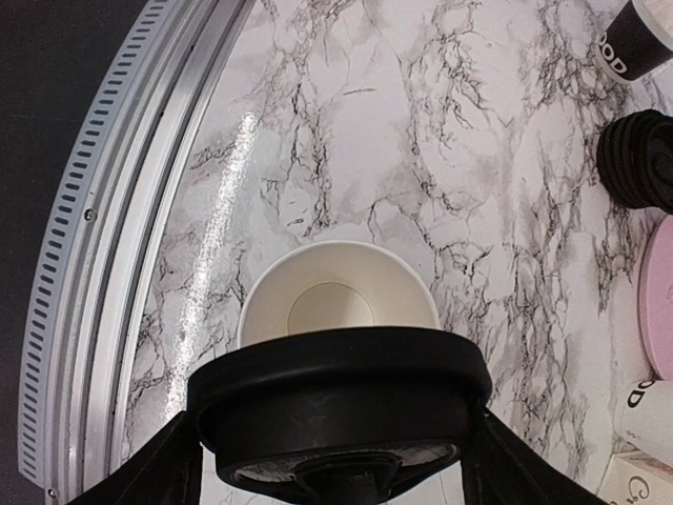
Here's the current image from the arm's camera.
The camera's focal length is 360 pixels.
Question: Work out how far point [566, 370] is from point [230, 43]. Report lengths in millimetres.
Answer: 419 millimetres

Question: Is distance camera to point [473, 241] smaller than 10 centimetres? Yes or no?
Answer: No

